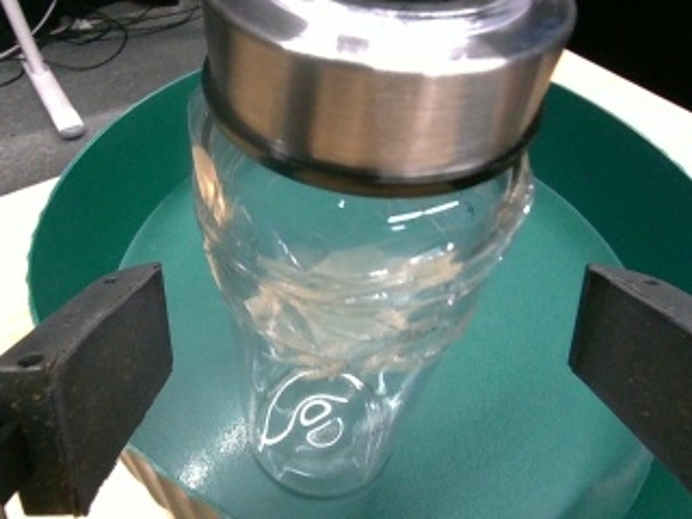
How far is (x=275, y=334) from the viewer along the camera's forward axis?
0.276 feet

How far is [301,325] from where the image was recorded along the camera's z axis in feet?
0.258

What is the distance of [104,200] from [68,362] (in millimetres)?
178

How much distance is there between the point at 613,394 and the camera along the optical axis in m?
0.089

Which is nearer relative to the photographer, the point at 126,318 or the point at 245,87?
the point at 245,87

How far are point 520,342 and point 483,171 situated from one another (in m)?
0.186

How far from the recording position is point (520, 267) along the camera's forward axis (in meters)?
0.257

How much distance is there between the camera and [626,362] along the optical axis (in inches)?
3.34

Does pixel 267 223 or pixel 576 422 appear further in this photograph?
pixel 576 422

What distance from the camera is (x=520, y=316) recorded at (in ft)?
0.781

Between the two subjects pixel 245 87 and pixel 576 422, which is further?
pixel 576 422

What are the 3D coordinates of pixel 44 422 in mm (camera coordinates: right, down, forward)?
(-41, 22, 61)

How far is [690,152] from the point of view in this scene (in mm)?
397

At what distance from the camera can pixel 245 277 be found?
7.8 cm

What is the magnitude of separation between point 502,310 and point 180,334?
0.520ft

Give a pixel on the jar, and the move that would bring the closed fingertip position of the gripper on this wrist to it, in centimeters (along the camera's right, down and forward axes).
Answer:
(351, 325), offset (-0.3, 0.3, -3.8)

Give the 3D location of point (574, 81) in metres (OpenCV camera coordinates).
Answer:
(0.216, -0.170, 0.455)

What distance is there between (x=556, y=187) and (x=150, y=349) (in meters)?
0.265
